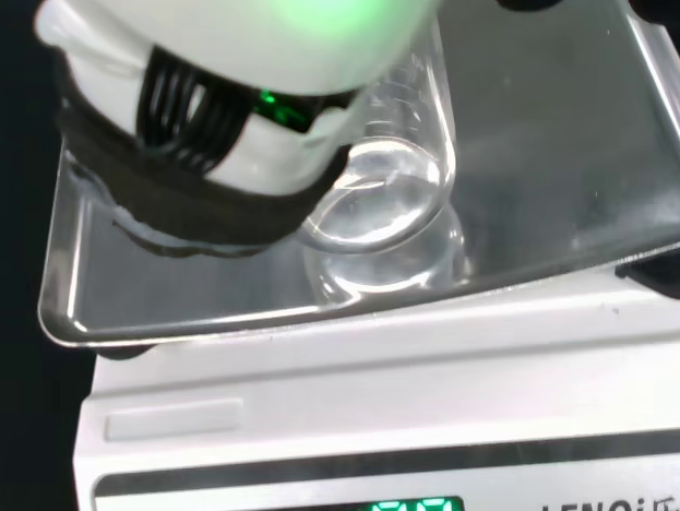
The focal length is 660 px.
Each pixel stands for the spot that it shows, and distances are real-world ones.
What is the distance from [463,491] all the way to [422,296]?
5.1 cm

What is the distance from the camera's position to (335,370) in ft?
0.62

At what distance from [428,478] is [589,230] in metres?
0.08

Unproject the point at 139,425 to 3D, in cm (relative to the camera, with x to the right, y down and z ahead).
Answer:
(-5.8, 4.9, 19.3)

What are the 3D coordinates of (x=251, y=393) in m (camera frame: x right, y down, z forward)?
(-0.025, 0.040, 0.191)

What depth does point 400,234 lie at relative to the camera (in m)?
0.19

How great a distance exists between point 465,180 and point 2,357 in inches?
7.50

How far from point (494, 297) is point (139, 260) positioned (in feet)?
0.34

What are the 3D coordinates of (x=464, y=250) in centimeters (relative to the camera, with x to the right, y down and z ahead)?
(3.4, -0.1, 18.3)

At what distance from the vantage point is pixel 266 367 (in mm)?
193

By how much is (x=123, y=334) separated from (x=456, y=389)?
0.09m

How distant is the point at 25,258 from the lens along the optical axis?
0.920 ft

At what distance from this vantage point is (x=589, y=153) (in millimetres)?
187

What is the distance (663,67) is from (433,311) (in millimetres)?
95

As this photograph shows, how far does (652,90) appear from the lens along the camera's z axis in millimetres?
190

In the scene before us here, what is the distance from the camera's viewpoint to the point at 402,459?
0.18 m

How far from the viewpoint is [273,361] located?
0.19 metres

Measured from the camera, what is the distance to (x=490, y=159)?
0.19 meters
